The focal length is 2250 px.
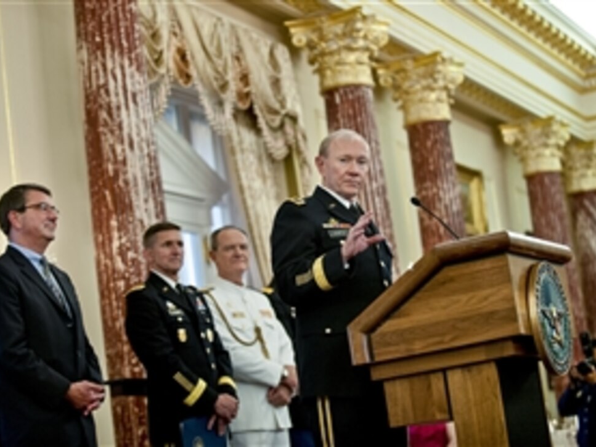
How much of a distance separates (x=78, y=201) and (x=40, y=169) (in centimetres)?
49

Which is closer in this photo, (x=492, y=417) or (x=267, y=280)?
(x=492, y=417)

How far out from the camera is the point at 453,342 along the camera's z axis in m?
6.96

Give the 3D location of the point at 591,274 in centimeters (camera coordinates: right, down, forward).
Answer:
(420, 73, 3218)

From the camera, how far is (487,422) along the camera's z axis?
690 cm

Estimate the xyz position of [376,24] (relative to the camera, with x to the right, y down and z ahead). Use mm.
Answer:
(724, -1828, 20690)

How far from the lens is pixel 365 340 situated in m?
7.24

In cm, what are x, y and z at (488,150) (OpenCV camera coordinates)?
(259, -100, 3068)

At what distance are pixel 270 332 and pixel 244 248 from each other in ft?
1.53

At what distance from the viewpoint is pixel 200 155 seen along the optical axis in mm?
19536

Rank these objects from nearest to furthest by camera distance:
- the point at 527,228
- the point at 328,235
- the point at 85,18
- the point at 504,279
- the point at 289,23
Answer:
1. the point at 504,279
2. the point at 328,235
3. the point at 85,18
4. the point at 289,23
5. the point at 527,228

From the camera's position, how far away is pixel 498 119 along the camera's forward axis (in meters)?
30.3

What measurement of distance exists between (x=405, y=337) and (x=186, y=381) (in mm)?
3214

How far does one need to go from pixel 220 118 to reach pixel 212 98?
23 centimetres

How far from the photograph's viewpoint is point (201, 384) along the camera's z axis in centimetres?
1021

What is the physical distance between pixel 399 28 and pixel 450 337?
15.8 meters

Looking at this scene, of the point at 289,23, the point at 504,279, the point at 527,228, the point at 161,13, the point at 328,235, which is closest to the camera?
the point at 504,279

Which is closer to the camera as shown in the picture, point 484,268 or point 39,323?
point 484,268

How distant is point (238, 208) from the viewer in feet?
62.5

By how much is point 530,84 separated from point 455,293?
74.9ft

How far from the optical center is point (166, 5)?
17393 mm

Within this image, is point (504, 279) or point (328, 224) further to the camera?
point (328, 224)

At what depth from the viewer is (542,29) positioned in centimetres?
2946
